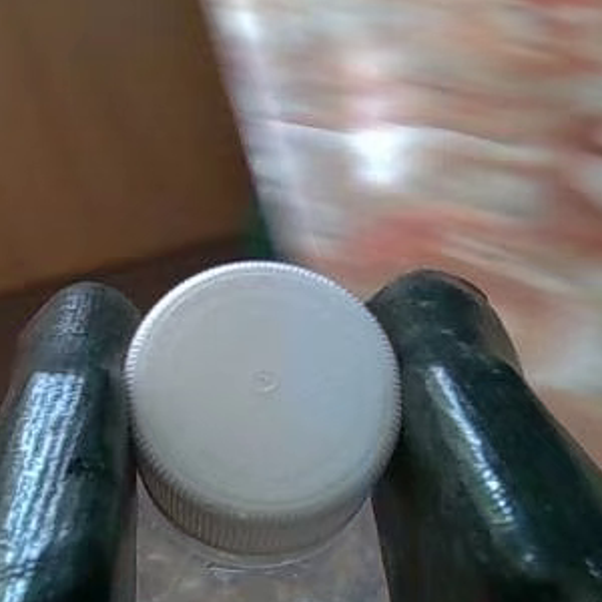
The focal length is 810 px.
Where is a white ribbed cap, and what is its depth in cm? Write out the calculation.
Pixel: (261, 370)
Opposite edges: (262, 263), (262, 552)
Apparent size = 552 - 263 = 289 px
True size ~ 3.0 cm
Distance from the camera = focal length * true size / apparent size = 810 * 3.0 / 289 = 8.4 cm
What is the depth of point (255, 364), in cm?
8.2
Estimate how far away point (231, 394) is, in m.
0.08
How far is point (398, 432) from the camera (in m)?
0.08
